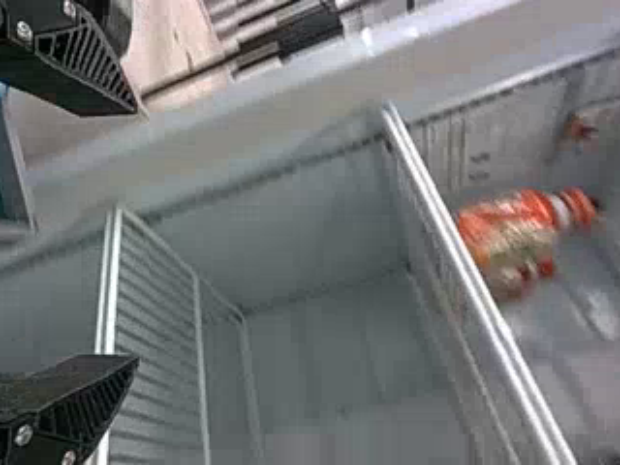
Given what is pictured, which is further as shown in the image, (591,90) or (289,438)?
(289,438)

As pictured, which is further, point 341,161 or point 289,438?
point 289,438

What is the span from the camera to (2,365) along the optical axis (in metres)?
0.674

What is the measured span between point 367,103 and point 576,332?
44.1 cm

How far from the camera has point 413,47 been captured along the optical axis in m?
0.363

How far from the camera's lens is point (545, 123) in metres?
0.472

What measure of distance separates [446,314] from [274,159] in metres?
0.241

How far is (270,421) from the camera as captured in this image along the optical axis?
0.618 metres

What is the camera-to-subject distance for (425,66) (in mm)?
380

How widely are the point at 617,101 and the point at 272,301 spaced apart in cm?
51.2

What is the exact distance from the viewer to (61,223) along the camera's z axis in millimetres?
435

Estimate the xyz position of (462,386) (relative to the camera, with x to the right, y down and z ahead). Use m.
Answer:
(0.193, 0.197, 0.547)

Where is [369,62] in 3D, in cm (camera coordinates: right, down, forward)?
(5.0, -14.7, 36.6)

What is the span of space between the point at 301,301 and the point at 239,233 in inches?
8.68

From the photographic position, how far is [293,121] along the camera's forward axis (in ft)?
1.298

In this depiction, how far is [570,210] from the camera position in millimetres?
372

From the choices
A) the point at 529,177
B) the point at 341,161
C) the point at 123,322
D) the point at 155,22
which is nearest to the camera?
the point at 123,322

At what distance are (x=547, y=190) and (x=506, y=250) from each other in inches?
11.33

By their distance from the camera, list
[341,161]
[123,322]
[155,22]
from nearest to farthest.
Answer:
[123,322] < [341,161] < [155,22]

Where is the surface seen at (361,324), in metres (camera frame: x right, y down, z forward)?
(0.078, 0.143, 0.659)

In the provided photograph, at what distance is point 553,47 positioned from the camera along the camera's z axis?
1.288 ft

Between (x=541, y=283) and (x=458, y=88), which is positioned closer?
(x=458, y=88)

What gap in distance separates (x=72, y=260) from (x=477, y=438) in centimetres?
53.6
